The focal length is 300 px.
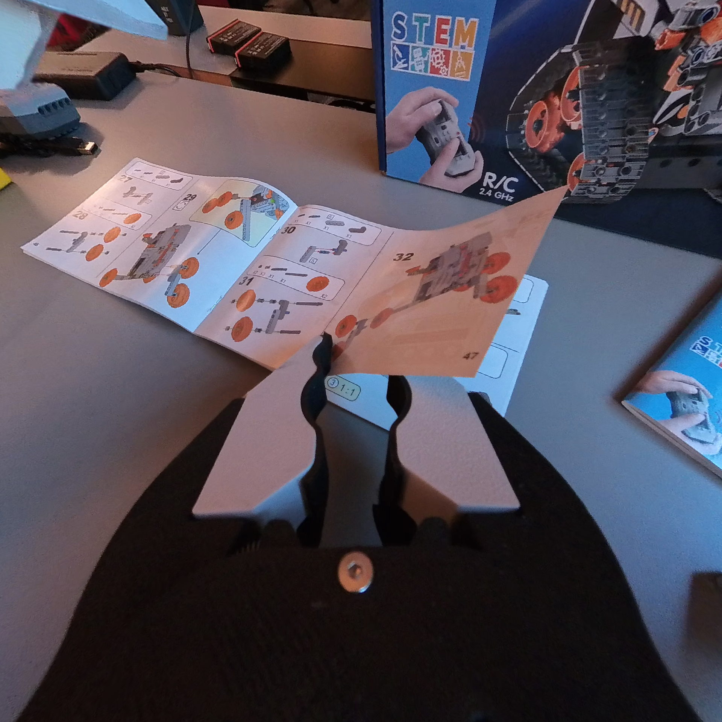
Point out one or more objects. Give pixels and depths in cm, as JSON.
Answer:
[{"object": "booklet", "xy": [176, 242], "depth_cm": 21.5}, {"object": "black adapter", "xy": [86, 70], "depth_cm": 32.9}, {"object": "tall blue kit box", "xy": [430, 97], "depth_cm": 18.1}, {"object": "grey cabled block", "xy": [39, 113], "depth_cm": 28.3}]

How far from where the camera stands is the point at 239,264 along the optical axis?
20.8 cm

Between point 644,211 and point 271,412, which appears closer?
point 271,412

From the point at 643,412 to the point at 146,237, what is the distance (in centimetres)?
33.0

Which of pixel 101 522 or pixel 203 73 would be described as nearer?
pixel 101 522

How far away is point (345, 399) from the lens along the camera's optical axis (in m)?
0.16

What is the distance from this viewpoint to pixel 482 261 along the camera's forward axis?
126 millimetres

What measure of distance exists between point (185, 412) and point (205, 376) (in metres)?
0.02

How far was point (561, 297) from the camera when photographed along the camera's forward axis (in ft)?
0.59

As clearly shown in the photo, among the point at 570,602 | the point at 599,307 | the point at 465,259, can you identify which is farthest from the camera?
the point at 599,307

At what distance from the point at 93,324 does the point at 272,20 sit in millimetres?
468

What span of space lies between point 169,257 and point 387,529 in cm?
21.6

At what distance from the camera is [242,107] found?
30.8cm

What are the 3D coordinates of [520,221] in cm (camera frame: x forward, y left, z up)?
(13.5, -7.1, 6.2)

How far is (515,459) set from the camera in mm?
74

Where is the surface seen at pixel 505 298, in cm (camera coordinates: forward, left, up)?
(9.7, -4.7, 2.0)

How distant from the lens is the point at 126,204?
0.833 feet

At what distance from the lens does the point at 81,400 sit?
178mm
